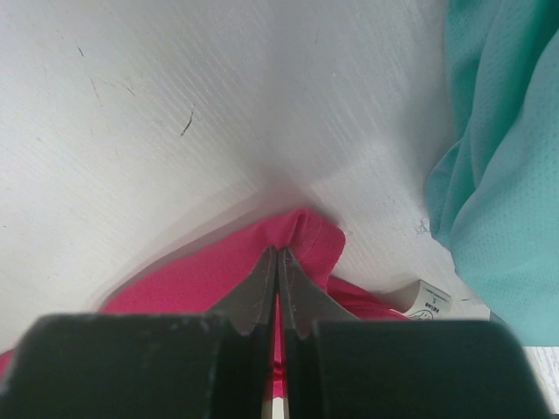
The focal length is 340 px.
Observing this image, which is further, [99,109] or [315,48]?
[99,109]

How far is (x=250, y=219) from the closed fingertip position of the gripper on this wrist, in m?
0.03

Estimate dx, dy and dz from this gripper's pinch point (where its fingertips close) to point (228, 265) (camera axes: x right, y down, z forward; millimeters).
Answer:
(-27, 10, 34)

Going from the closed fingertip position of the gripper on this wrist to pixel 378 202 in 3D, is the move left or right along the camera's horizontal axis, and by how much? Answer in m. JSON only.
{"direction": "right", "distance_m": 0.046}

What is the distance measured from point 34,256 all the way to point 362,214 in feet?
0.74

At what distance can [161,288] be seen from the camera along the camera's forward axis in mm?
213

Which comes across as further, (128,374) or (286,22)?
(286,22)

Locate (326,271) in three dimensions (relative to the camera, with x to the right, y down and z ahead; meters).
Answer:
(0.022, 0.028, 0.167)

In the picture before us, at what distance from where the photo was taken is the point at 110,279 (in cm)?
24.1

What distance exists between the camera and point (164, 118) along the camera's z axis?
142 mm

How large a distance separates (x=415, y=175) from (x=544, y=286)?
61 mm

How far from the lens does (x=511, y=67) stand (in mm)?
69

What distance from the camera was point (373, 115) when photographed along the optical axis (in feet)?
0.42

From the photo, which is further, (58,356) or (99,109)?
(99,109)

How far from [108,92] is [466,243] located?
0.14m

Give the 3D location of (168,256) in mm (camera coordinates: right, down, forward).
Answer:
(-69, 26, 209)

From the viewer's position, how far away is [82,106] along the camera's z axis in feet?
0.47

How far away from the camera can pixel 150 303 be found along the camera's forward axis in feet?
0.73

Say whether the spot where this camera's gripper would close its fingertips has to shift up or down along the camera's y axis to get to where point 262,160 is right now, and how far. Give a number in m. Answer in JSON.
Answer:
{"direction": "up", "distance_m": 0.041}

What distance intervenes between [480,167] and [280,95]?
2.84 inches

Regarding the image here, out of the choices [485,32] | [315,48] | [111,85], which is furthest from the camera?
[111,85]

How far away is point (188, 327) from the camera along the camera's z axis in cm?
3.3

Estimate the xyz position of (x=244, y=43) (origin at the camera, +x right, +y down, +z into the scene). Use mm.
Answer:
(-12, -59, 117)

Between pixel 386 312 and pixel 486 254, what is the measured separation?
112mm

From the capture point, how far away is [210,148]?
0.15 meters

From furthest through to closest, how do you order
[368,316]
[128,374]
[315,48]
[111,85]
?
[368,316], [111,85], [315,48], [128,374]

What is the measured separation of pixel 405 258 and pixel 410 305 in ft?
0.10
